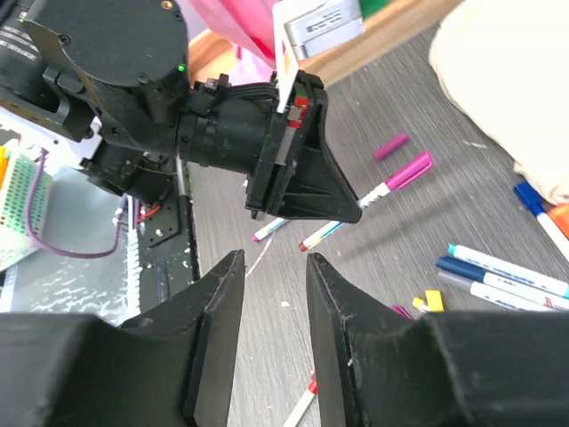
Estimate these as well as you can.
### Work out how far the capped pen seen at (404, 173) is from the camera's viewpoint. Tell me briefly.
Approximately 28.1 centimetres.

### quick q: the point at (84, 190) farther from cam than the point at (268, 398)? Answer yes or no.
yes

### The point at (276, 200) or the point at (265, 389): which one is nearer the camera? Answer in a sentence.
It looks like the point at (276, 200) is nearer.

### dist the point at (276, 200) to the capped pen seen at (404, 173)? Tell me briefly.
Best guess: 10.8 centimetres.

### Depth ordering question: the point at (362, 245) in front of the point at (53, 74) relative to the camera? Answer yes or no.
no

